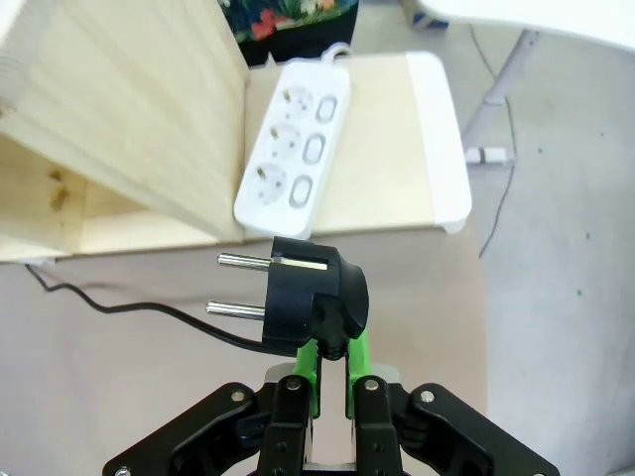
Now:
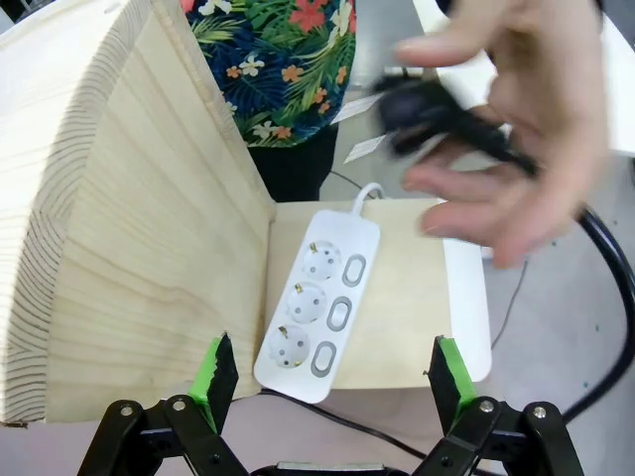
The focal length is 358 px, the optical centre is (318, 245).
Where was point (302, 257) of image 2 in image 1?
[276, 104]
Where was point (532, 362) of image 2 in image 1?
[523, 267]
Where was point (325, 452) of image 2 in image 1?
hidden
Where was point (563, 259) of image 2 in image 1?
[549, 166]
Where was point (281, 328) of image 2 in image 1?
[259, 171]
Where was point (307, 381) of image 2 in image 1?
[285, 213]
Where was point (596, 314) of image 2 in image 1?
[586, 223]
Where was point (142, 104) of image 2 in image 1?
out of view
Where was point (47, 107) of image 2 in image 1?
out of view
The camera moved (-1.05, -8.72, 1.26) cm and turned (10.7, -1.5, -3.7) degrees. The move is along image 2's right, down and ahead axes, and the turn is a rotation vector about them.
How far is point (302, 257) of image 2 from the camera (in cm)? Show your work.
Same point in image 1: (276, 104)
Lens distortion: too large to triangulate
Depth ≈ 33.8 cm
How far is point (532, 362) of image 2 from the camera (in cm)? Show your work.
Same point in image 1: (523, 267)
Lens distortion: too large to triangulate
Depth ≈ 112.2 cm
